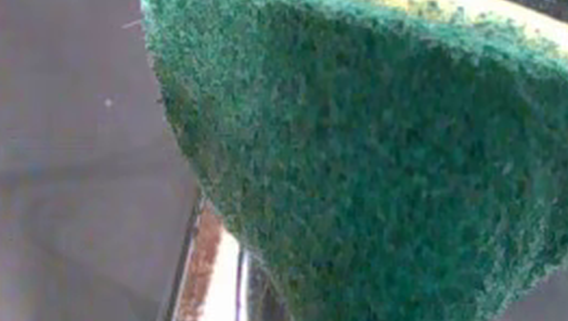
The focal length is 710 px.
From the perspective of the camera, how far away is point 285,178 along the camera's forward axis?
65mm

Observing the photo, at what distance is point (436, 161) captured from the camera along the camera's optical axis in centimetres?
6.0

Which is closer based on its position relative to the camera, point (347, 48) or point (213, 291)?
point (347, 48)

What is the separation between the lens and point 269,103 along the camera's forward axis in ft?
0.205

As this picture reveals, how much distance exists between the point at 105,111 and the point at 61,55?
0.024 meters

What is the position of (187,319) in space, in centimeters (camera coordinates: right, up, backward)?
(-3.3, -5.5, -25.8)

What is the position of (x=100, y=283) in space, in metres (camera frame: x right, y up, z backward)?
(-0.062, -0.042, -0.258)

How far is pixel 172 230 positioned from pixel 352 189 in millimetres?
198

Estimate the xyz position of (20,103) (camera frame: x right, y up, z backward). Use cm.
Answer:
(-8.8, 2.0, -25.1)

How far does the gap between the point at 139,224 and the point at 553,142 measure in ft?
0.681

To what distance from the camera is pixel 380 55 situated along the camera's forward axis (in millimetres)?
57

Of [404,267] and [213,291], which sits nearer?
[404,267]

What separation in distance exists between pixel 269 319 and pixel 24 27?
12.9 centimetres

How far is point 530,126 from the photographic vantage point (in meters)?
0.060

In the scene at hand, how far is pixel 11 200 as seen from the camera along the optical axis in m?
0.256

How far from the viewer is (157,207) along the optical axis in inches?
9.97

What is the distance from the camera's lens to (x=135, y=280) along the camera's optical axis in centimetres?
25.7

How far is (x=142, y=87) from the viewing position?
9.75 inches
